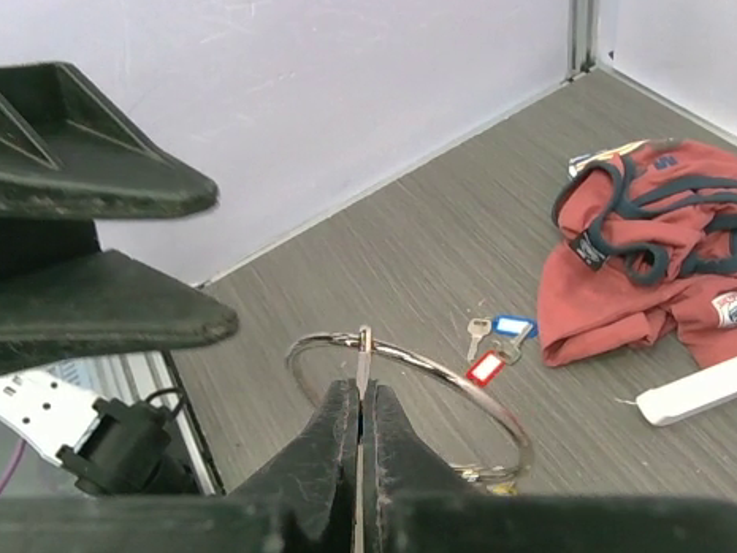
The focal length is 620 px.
> Work out how far pixel (263, 56) is from the camera's viewpoint.
(1) 0.73 m
(2) 0.45 m
(1) 0.73 m
> Of the two, pixel (325, 284) and pixel (542, 18), which one is farther back?
(1) pixel (325, 284)
(2) pixel (542, 18)
(2) pixel (542, 18)
> Can you tell how far pixel (297, 469) is from the camera?
(1) 0.09 m
(2) 0.02 m
(3) 0.17 m
(4) 0.05 m
(1) 0.09 m
> Where along the depth axis is pixel (27, 273), counting from the camera?
(1) 0.30 m
(2) 0.19 m
(2) 0.19 m
> What is the distance between the camera and pixel (512, 195)?
(1) 1.49 m
(2) 0.78 m
(3) 0.41 m
(4) 0.21 m
(2) 0.78 m
> At what distance from the camera does pixel (561, 91) appear?
(1) 0.89 m
(2) 1.94 m
(3) 0.19 m
(4) 0.41 m
(1) 0.89 m
